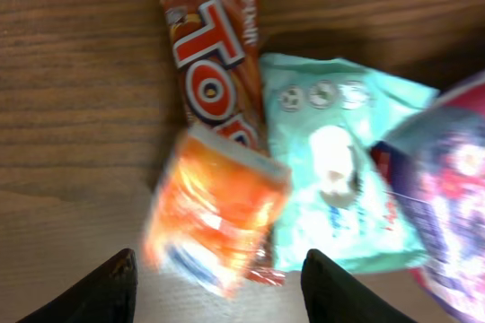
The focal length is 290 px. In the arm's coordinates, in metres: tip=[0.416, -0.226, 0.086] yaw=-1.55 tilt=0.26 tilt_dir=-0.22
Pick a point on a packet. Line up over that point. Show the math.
Packet: at (223, 189)
Spot straight below the gripper: (211, 229)
Gap right in the image ≈ 0.005 m
Gap up in the image ≈ 0.017 m
Image right, in the arm's axes = (cos(yaw), sin(yaw)) = (cos(-1.55), sin(-1.55)) = (0.021, -1.000)
Image up, in the arm's axes = (-sin(yaw), cos(yaw)) = (1.000, 0.021)
Move = gap right × image right + gap up × image up = 0.005 × (0.021, -1.000) + 0.017 × (1.000, 0.021) = (0.017, -0.005) m
New position = tip + move = (0.416, -0.226) + (0.017, -0.005) = (0.433, -0.231) m
Distance to move = √(0.017² + (-0.005)²) = 0.018 m
Lined up before the move (within 0.02 m)? 0.018 < 0.02, so yes
